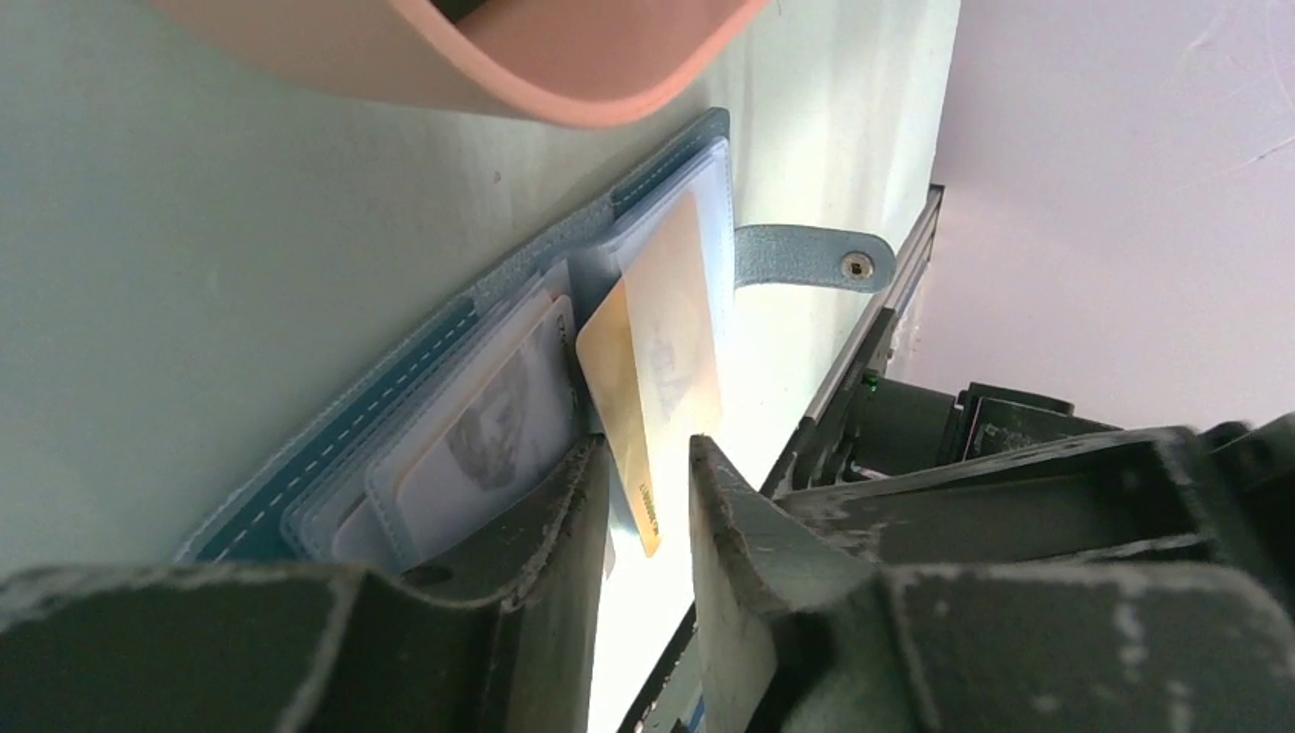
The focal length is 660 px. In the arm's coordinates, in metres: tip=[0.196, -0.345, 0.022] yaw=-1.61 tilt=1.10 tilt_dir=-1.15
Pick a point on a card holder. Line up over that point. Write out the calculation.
Card holder: pixel (784, 252)
Spot straight below the gripper: (623, 440)
Error right in the picture ≈ 0.088 m
Error up in the picture ≈ 0.021 m
Picture right, in the arm's axes = (cos(yaw), sin(yaw)) = (cos(-1.61), sin(-1.61)) = (-0.039, -0.999)
Picture up, in the arm's axes = (-sin(yaw), cos(yaw)) = (0.999, -0.039)
Move = error right · picture right + error up · picture up = 0.088 · (-0.039, -0.999) + 0.021 · (0.999, -0.039) = (0.018, -0.089) m
Goal = tip + move = (0.196, -0.345) + (0.018, -0.089) = (0.214, -0.434) m
Distance to move = √(0.018² + (-0.089)²) = 0.091 m
Lined up before moving (within 0.02 m)? 0.091 ≥ 0.02, so no
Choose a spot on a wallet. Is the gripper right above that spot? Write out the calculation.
Wallet: pixel (330, 500)
Spot straight below the gripper: (623, 440)
Error right in the picture ≈ -0.069 m
Error up in the picture ≈ 0.029 m, ignoring height (the point only appears below the landing spot because of the viewpoint)
Picture right, in the arm's axes = (cos(yaw), sin(yaw)) = (cos(-1.61), sin(-1.61)) = (-0.039, -0.999)
Picture up, in the arm's axes = (-sin(yaw), cos(yaw)) = (0.999, -0.039)
Move = error right · picture right + error up · picture up = -0.069 · (-0.039, -0.999) + 0.029 · (0.999, -0.039) = (0.032, 0.068) m
Goal = tip + move = (0.196, -0.345) + (0.032, 0.068) = (0.228, -0.277) m
Distance to move = √(0.032² + 0.068²) = 0.075 m
Lined up (within 0.02 m)? 0.075 ≥ 0.02, so no
